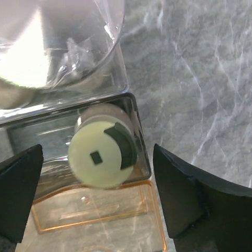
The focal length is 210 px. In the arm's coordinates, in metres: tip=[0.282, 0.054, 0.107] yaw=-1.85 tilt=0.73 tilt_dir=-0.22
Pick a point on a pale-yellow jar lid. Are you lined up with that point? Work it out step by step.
Pale-yellow jar lid: at (99, 156)
Where the gripper would land, going straight down: (96, 150)
Error right in the image ≈ 0.003 m
Error up in the image ≈ -0.001 m
Image right, in the arm's axes = (cos(yaw), sin(yaw)) = (cos(-1.85), sin(-1.85)) = (-0.276, -0.961)
Image up, in the arm's axes = (-sin(yaw), cos(yaw)) = (0.961, -0.276)
Move = error right × image right + error up × image up = 0.003 × (-0.276, -0.961) + (-0.001) × (0.961, -0.276) = (-0.002, -0.003) m
New position = tip + move = (0.282, 0.054) + (-0.002, -0.003) = (0.280, 0.051) m
Length of the move = √((-0.002)² + (-0.003)²) = 0.004 m
Lined up (within 0.02 m)? 0.004 < 0.02, so yes
